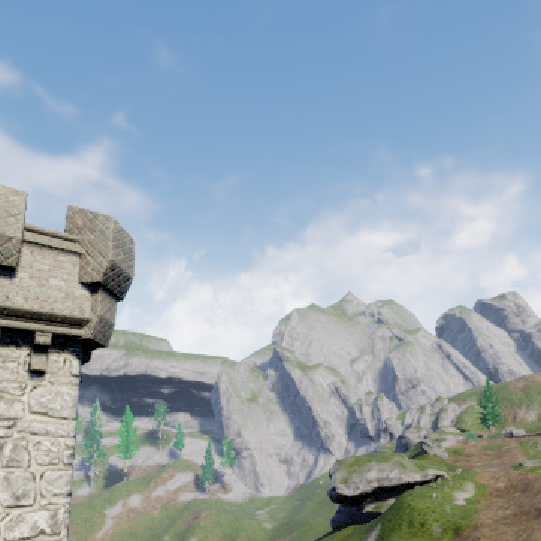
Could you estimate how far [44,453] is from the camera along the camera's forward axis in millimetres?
10912

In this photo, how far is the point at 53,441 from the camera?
11.1 metres

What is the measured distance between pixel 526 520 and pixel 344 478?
23.4m

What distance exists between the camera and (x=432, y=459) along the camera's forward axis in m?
57.0

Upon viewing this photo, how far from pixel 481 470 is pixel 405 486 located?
27.6ft

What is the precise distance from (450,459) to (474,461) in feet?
12.5

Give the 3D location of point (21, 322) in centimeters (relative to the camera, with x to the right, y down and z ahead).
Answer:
(-547, 127, 1143)

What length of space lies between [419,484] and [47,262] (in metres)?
48.8

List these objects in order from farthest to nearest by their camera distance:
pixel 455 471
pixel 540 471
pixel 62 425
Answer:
pixel 455 471 > pixel 540 471 > pixel 62 425

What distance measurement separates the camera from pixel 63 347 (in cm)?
1206

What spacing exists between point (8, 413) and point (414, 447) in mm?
68717

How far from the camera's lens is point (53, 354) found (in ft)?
38.9

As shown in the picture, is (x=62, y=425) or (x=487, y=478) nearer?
(x=62, y=425)

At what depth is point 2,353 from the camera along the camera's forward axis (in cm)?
1127

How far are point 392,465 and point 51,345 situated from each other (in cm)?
4795

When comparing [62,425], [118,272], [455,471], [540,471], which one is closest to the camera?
[62,425]

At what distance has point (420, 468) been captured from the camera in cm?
5060

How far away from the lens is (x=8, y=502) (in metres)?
10.2

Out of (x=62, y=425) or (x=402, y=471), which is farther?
(x=402, y=471)

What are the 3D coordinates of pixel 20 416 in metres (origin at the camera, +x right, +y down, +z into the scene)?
(-5.40, 3.30, 10.96)

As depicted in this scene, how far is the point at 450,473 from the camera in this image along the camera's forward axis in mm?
47023

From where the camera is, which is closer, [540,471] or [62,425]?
[62,425]

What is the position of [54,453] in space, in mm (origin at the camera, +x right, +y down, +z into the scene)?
(-4761, 4202, 11020)
